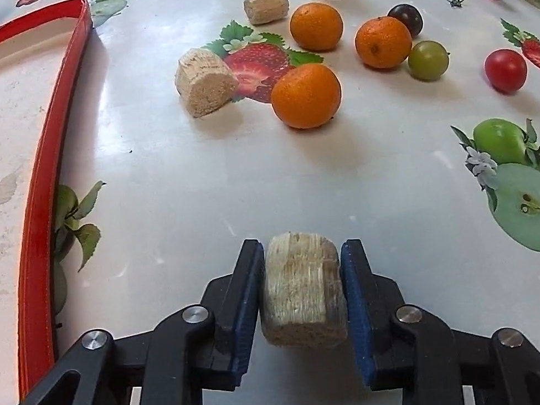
[request] The red-rimmed tray — depth? No need to be exact.
[reply] 13 cm
[request] Quick check: the tan pressed-wood block wider than 6.1 cm? (Y/N)
[reply] N
[request] Depth-wise, which is further back, the tan pressed-wood block or the green fruit?
[reply] the green fruit
